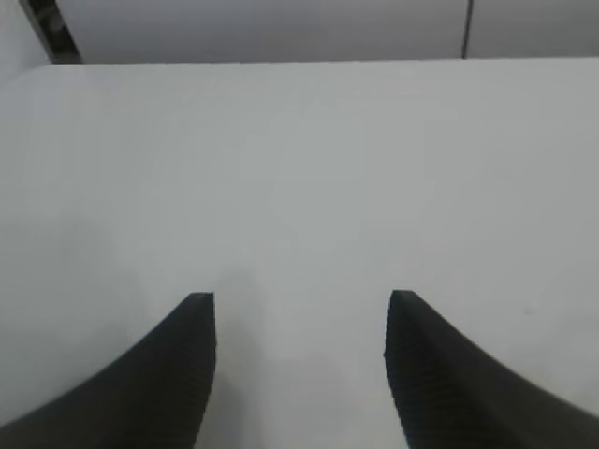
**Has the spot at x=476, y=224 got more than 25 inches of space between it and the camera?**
Nope

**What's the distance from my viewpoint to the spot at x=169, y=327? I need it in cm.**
About 9.9 centimeters

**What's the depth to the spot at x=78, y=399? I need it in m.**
About 0.074 meters

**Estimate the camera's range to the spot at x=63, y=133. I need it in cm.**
About 38.5 centimeters

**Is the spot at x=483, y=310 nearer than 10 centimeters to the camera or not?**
Nope

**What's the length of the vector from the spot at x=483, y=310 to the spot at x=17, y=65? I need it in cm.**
About 46.5 centimeters

